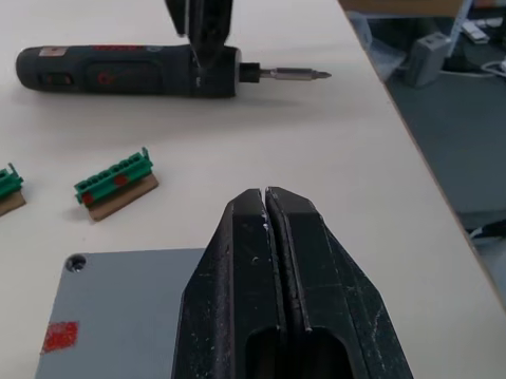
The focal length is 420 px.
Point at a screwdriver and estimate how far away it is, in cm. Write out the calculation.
Position in the image: (79, 69)
Opposite edges: (16, 67), (329, 75)
Apparent size = √((329 - 16)² + (75 - 67)²) = 313 px
True size ≈ 24.1 cm
Distance from the camera = focal length · true size / apparent size = 420 · 24.1 / 313 = 32.3 cm
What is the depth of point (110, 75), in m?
0.31
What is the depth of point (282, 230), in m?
0.07
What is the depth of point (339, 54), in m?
0.36
